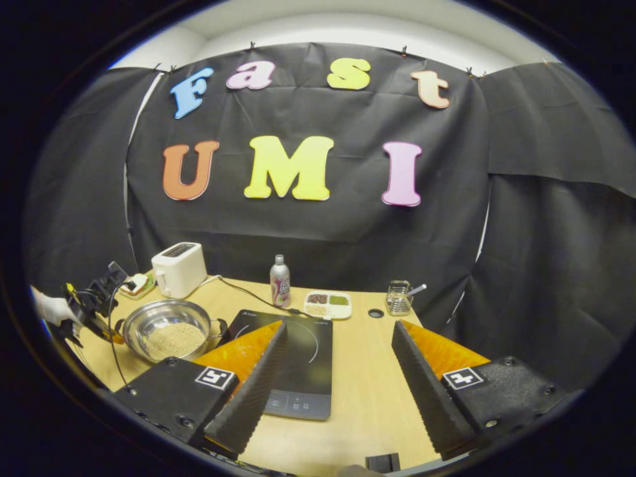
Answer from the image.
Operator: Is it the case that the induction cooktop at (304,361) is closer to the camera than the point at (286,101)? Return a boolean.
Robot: True
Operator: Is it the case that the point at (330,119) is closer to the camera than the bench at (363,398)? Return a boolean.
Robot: False
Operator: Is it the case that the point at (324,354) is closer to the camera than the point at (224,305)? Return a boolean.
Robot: True
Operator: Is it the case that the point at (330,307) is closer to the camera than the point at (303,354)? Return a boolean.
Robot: False
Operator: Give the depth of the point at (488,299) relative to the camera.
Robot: The point at (488,299) appears at a camera distance of 0.667 meters.
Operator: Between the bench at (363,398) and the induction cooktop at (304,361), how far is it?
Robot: The 3D distance between the induction cooktop at (304,361) and the bench at (363,398) comes to 0.157 meters.
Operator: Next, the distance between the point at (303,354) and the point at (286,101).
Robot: Taking depth into account, the point at (303,354) and the point at (286,101) are 1.016 meters apart.
